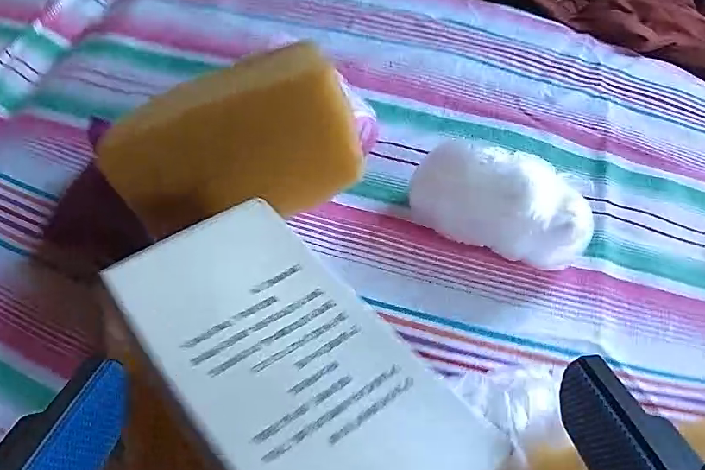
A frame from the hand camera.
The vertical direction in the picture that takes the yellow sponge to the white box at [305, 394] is down.
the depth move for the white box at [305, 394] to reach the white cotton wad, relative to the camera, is farther
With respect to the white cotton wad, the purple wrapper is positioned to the left in the frame.
